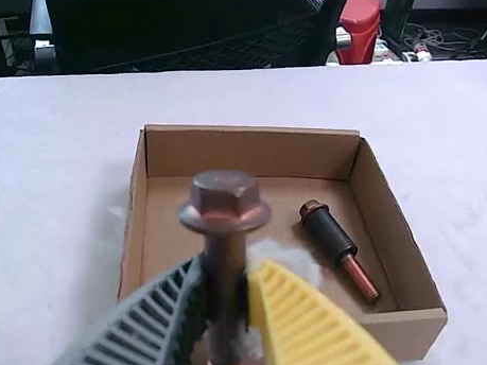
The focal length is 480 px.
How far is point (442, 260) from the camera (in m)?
0.325
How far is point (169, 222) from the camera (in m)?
0.326
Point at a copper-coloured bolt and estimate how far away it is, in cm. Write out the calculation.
Pixel: (338, 246)
Opposite edges: (305, 202), (377, 299)
Size in the image = sqrt((377 - 305)**2 + (299 - 202)**2) = 121 px
Actual size ~ 7.8 cm
Distance from the camera = focal length * actual size / size in the image = 480 * 7.8 / 121 = 30.9 cm
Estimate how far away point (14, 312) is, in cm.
26.7
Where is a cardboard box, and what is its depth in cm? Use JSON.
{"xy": [341, 174], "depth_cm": 36.5}
